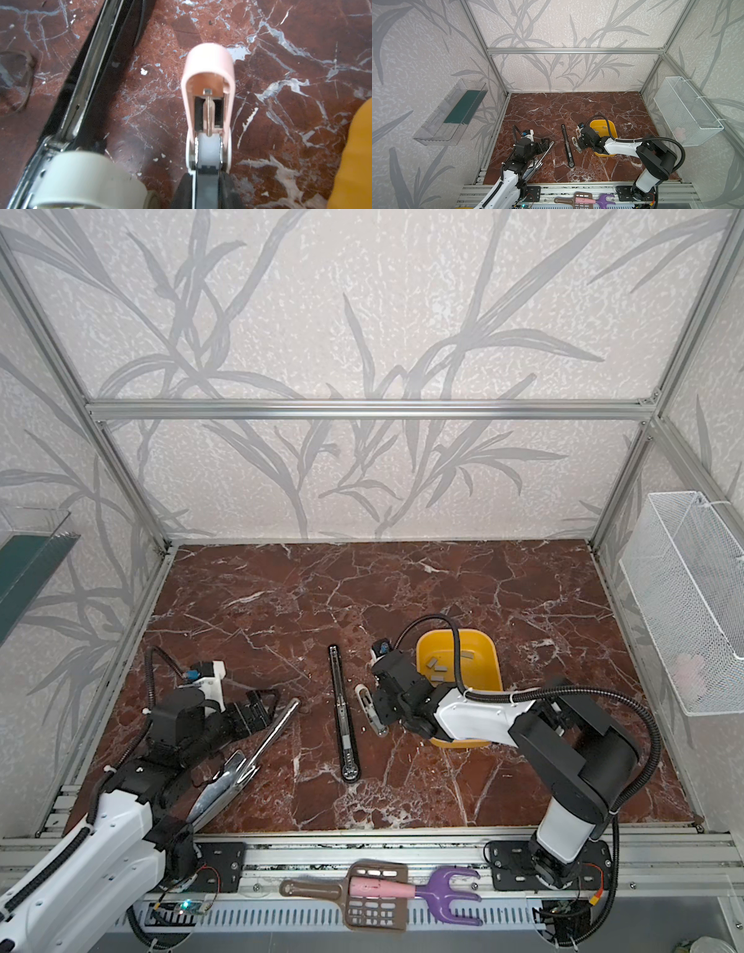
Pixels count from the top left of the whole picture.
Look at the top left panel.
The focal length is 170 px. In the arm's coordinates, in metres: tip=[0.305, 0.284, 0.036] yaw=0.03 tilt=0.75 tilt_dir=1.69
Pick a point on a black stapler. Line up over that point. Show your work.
Black stapler: pixel (106, 38)
Spot straight below the gripper: (202, 179)
Error right in the image: about -0.067 m
Error up in the image: about 0.085 m
Image right, in the arm's axes = (cos(yaw), sin(yaw)) = (cos(0.03), sin(0.03)) = (1.000, 0.030)
Image up, in the arm's axes = (-sin(yaw), cos(yaw)) = (-0.030, 1.000)
Move = error right * image right + error up * image up = -0.067 * (1.000, 0.030) + 0.085 * (-0.030, 1.000) = (-0.070, 0.083) m
New position = tip + move = (0.305, 0.284) + (-0.070, 0.083) = (0.235, 0.367) m
Length of the move = sqrt((-0.070)^2 + 0.083^2) = 0.109 m
Lined up already (within 0.02 m)? 0.109 >= 0.02, so no
